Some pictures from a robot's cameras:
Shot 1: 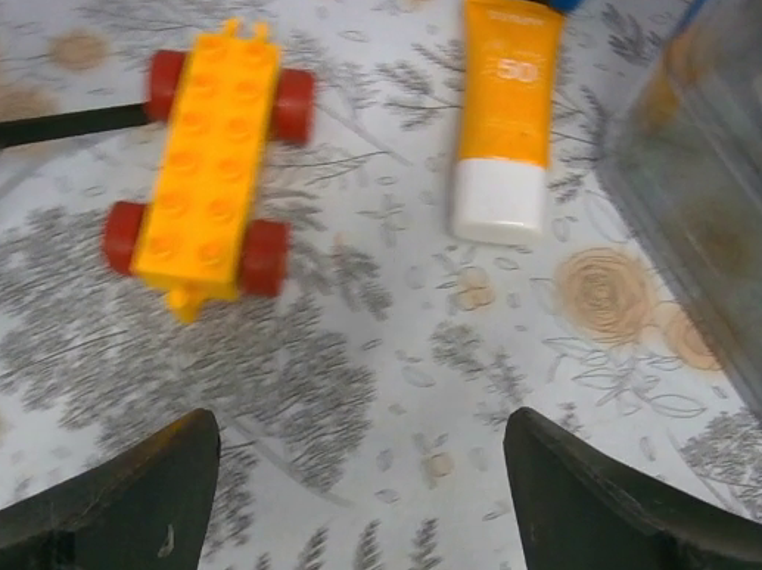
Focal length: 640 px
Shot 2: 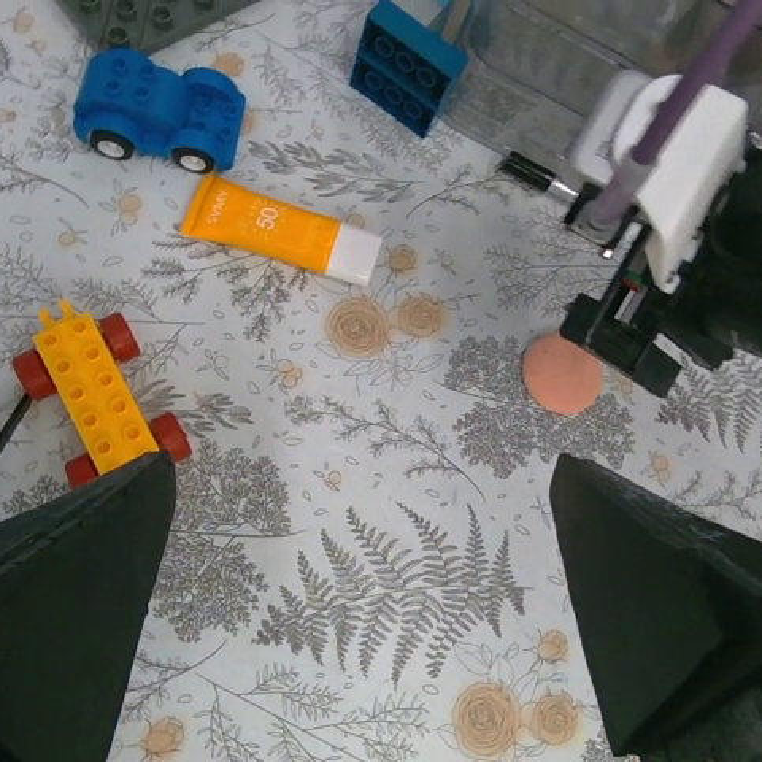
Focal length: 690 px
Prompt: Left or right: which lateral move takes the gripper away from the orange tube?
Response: right

